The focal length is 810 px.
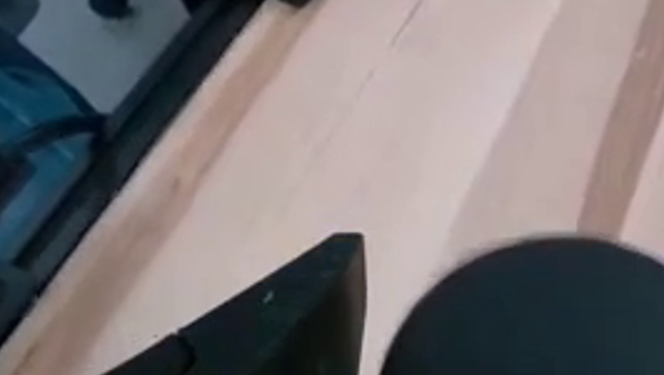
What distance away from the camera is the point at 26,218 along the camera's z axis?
25.5 cm

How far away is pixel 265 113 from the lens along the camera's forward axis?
0.864 feet

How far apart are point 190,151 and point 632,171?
5.27 inches

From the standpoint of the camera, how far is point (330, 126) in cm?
25.5

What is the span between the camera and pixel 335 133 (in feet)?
0.829

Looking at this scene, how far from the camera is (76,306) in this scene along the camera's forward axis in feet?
0.785

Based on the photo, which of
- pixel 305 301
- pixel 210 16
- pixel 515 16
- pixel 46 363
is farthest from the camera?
pixel 210 16

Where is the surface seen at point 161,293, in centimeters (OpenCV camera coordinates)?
(-4.5, 2.8, 23.6)

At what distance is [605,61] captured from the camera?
0.245 m

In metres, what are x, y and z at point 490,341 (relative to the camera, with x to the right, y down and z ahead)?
(0.020, 0.019, 0.100)

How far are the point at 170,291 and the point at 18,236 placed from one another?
0.051 metres

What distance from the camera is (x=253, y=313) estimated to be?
0.084m

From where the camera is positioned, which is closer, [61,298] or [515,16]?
[61,298]

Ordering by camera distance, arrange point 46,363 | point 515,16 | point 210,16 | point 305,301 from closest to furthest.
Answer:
point 305,301 < point 46,363 < point 515,16 < point 210,16

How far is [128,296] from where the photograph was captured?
0.237 m

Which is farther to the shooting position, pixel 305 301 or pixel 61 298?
pixel 61 298

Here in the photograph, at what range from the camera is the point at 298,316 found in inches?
3.24

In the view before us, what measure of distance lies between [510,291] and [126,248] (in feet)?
0.537

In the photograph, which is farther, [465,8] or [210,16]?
[210,16]

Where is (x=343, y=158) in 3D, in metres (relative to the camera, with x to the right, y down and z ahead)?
(0.004, -0.009, 0.247)

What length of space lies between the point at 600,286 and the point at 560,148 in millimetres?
137

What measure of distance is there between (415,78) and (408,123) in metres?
0.018

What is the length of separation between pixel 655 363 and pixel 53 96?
64.9cm
